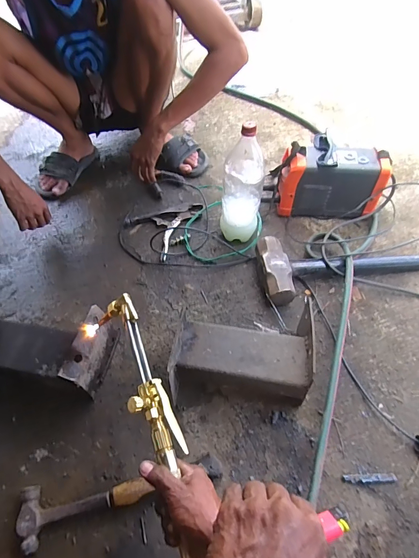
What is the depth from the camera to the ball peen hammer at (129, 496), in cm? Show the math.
Opposite edges: (16, 534), (209, 454)
Actual span parallel to the image plane ~ 35.2 cm
Span in the image = sqrt((209 - 16)**2 + (534 - 454)**2) = 209 px
Focal length ~ 360 px
Depth = focal length * actual span / span in the image = 360 * 35.2 / 209 = 60.6 cm
